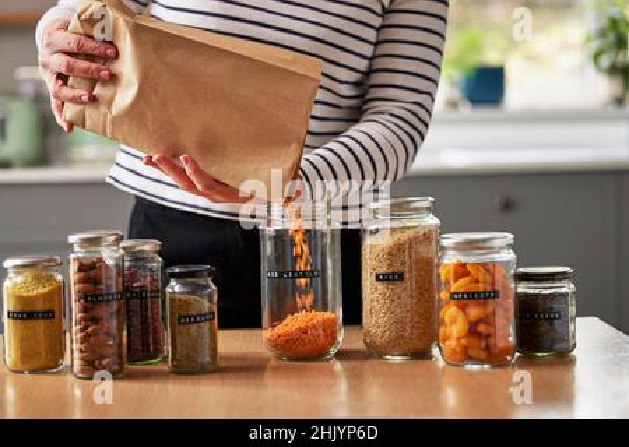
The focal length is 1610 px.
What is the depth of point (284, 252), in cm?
189.1
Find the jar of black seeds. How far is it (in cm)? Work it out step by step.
Pixel: (545, 310)
Endpoints: (544, 356), (545, 267)
Span in pixels = sqrt((545 - 544)^2 + (356 - 267)^2) = 89 px
True span ≈ 10.4 cm
Depth = focal length * true span / span in pixels = 1610 * 10.4 / 89 = 188.1 cm
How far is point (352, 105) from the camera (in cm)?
222.1
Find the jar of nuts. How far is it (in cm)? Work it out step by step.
Pixel: (97, 303)
Endpoints: (95, 232), (98, 370)
Span in pixels = sqrt((98 - 95)^2 + (370 - 232)^2) = 138 px
True span ≈ 15.6 cm
Depth = focal length * true span / span in pixels = 1610 * 15.6 / 138 = 182.0 cm
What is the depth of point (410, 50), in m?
2.16
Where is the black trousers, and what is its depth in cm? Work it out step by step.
Pixel: (232, 259)
Endpoints: (129, 225), (358, 301)
Span in pixels = sqrt((358 - 129)^2 + (301 - 225)^2) = 241 px
True span ≈ 32.9 cm
Depth = focal length * true span / span in pixels = 1610 * 32.9 / 241 = 219.8 cm
